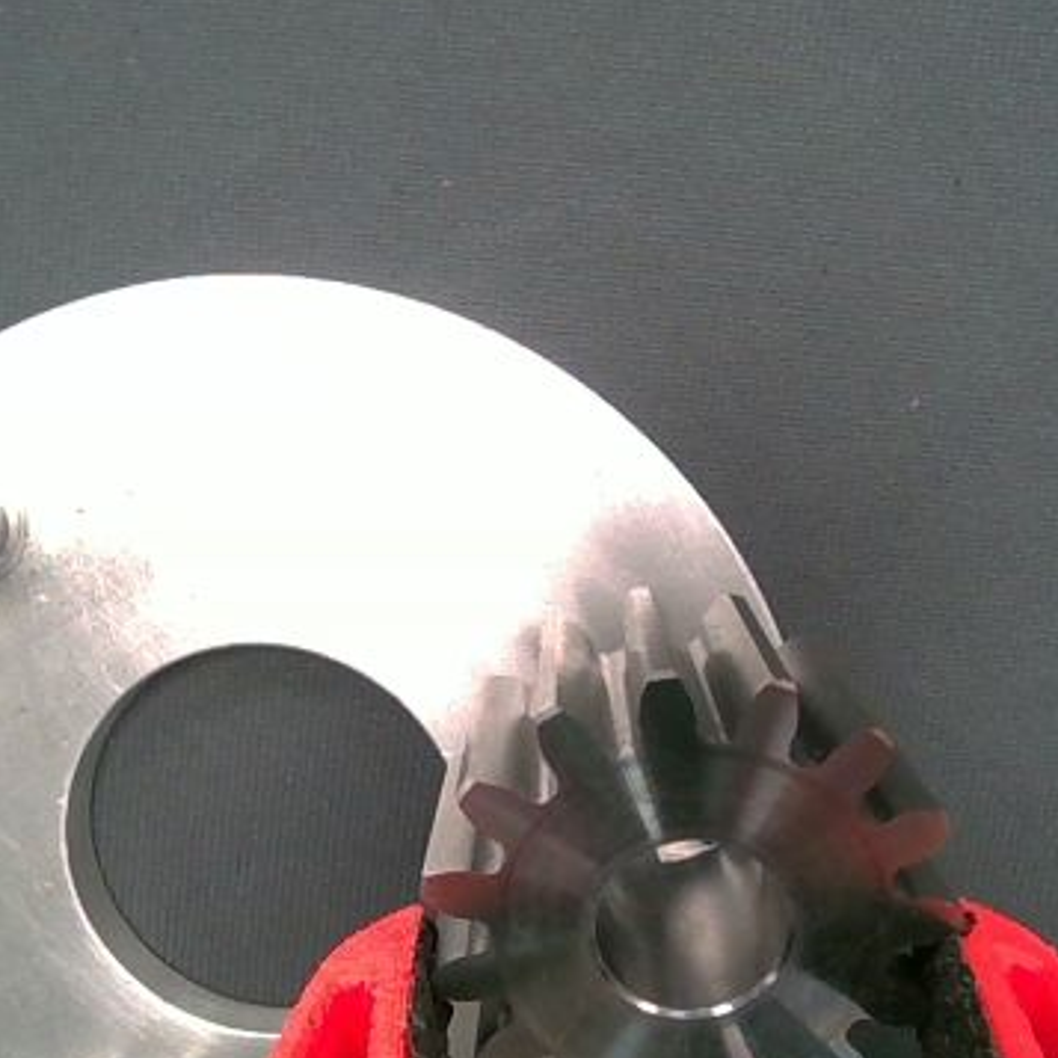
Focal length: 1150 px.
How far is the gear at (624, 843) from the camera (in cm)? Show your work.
True span ≈ 3.6 cm
Edge pixels: (465, 754), (863, 978)
Apparent span = √((863 - 465)² + (978 - 754)²) = 457 px
Depth = focal length × true span / apparent span = 1150 × 3.6 / 457 = 9.1 cm
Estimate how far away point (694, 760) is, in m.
0.09
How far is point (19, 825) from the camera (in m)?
0.15
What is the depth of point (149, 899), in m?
0.16
